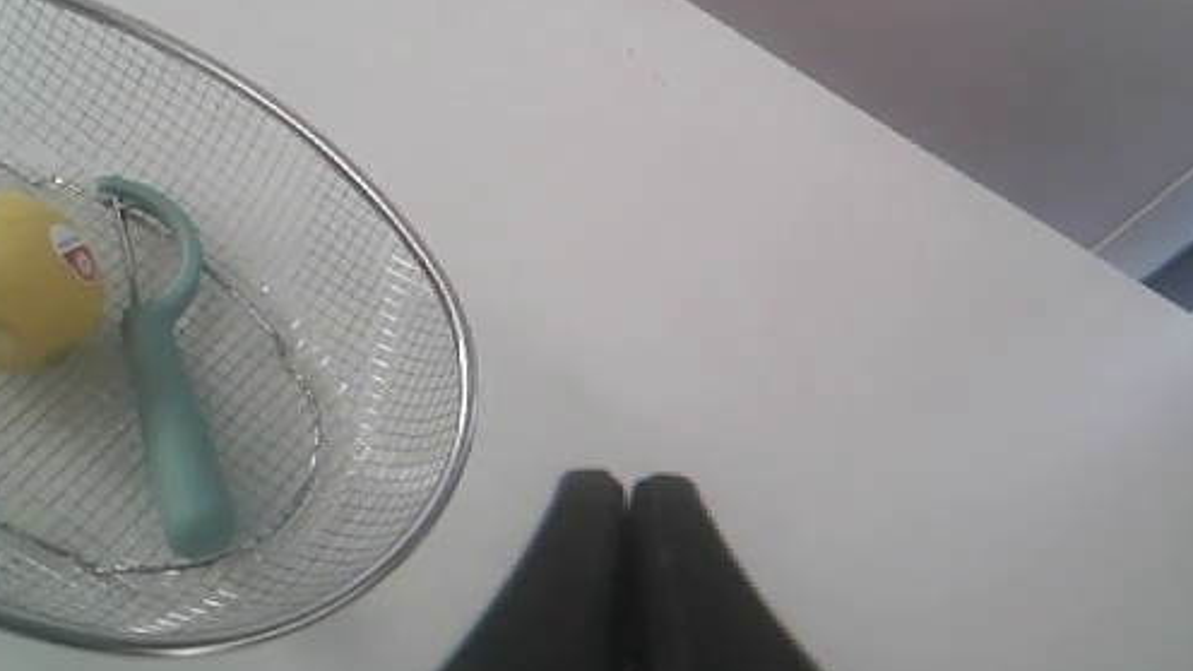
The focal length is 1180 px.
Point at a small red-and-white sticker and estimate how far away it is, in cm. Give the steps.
Pixel: (70, 244)
Endpoints: (51, 229), (97, 275)
Span in the image = √((97 − 51)² + (275 − 229)²) = 65 px
Real span ≈ 2.3 cm
Distance from the camera = focal length × real span / span in the image = 1180 × 2.3 / 65 = 41.8 cm
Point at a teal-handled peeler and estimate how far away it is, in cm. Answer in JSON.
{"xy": [193, 496], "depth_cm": 42.3}
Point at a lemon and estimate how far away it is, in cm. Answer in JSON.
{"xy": [6, 280], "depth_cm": 40.5}
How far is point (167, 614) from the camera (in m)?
0.401
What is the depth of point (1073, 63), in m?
1.116
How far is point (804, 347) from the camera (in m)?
0.592
